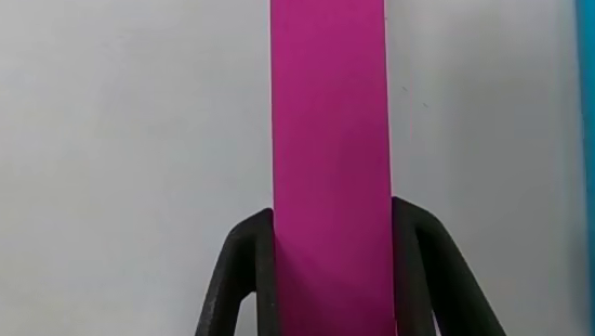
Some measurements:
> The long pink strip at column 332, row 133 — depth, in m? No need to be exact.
0.12m
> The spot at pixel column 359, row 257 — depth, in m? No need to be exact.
0.12m
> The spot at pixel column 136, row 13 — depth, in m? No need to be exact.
0.19m
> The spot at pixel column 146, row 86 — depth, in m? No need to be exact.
0.19m
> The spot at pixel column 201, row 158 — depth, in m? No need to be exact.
0.18m
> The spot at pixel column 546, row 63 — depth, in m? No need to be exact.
0.18m
